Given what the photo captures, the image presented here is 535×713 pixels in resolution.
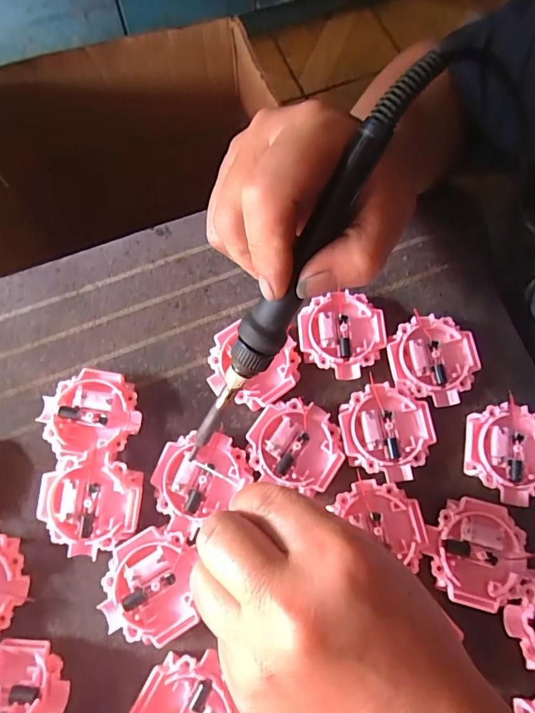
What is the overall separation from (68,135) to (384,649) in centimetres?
73.5

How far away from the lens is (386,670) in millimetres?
158

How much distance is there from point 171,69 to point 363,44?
83.2cm

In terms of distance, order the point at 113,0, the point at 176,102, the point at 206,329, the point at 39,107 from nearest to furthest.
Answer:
the point at 206,329
the point at 39,107
the point at 176,102
the point at 113,0

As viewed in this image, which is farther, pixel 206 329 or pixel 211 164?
pixel 211 164

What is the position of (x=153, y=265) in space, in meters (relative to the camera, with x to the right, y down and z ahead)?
(-0.076, -0.061, 0.309)

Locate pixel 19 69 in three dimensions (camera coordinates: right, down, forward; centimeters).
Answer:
(-31.0, -35.9, 57.6)

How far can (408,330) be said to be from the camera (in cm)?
28.3

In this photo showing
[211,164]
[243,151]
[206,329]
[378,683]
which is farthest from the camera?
[211,164]

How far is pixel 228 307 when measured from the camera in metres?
0.300

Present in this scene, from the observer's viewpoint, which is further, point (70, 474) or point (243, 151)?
point (70, 474)

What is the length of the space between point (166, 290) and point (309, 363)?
0.105 metres

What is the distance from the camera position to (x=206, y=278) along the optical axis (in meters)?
0.305

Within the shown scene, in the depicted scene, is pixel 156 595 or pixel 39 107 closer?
pixel 156 595

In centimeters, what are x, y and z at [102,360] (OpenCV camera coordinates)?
(-10.2, 0.2, 28.9)

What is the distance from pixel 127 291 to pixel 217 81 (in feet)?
1.690

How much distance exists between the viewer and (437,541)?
250 mm

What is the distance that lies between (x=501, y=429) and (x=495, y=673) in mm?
128

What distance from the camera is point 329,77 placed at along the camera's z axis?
1177 mm

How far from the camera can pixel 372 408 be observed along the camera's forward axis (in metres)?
0.268

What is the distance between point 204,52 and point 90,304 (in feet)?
1.669

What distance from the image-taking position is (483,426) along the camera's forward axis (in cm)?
26.6

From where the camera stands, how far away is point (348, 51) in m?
1.207
